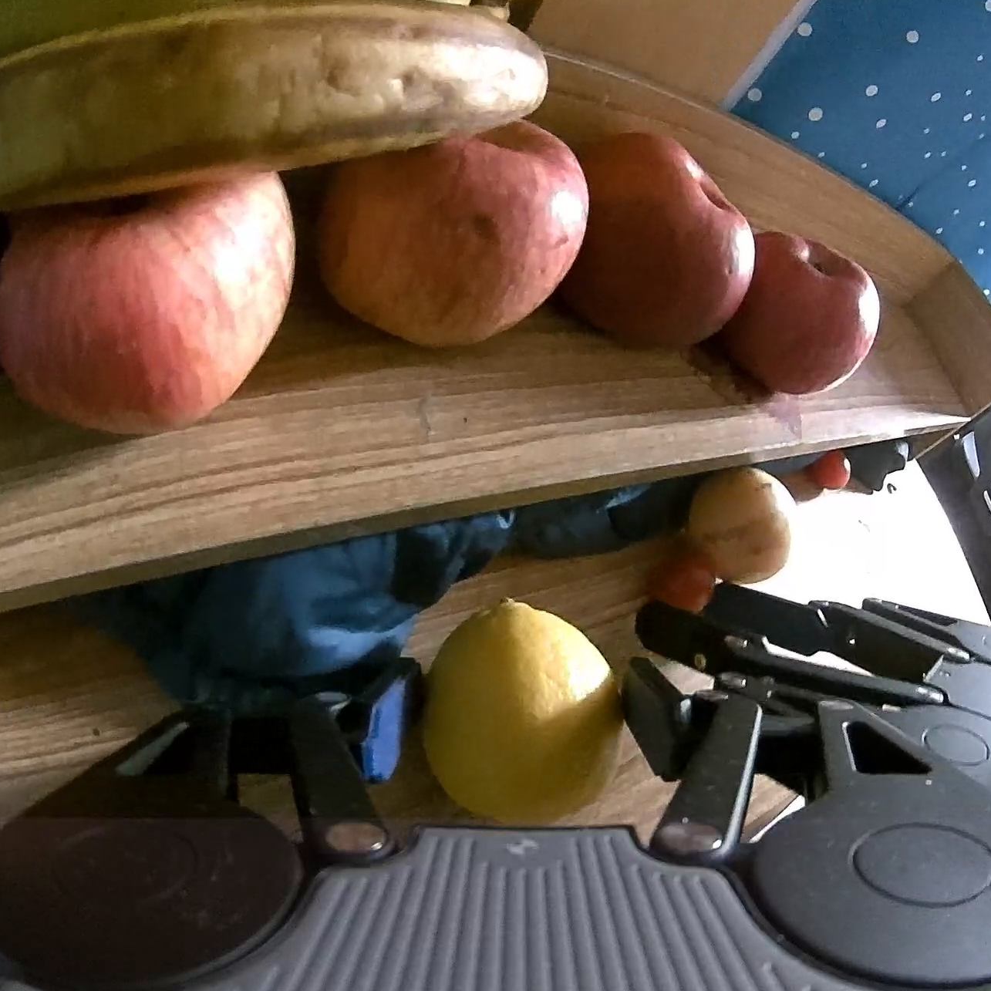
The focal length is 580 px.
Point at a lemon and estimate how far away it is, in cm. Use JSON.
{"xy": [524, 702], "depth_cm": 12.8}
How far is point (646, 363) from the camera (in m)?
0.178
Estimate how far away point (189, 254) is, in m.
0.072
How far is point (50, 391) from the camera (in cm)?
7.3
